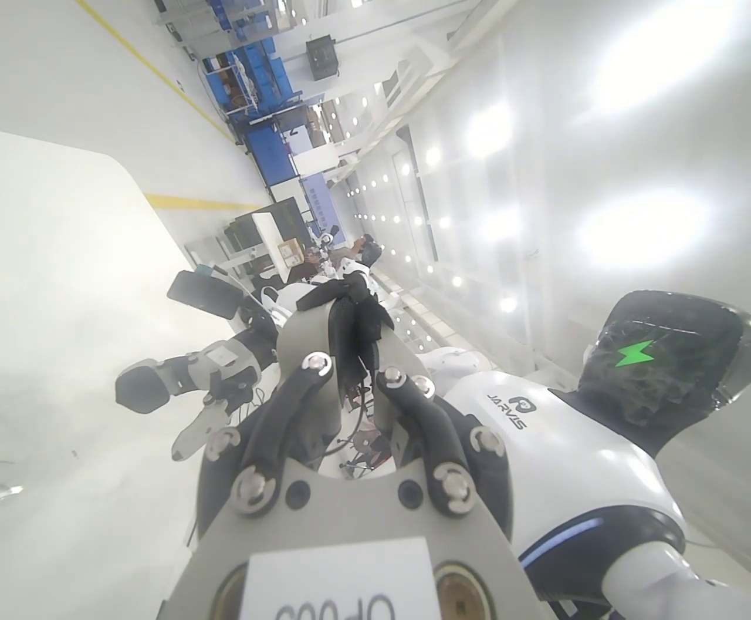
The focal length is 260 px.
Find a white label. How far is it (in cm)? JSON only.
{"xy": [384, 580], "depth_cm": 4.8}
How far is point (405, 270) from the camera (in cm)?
692.5
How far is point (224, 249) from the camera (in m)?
2.76
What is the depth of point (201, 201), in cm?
270.5
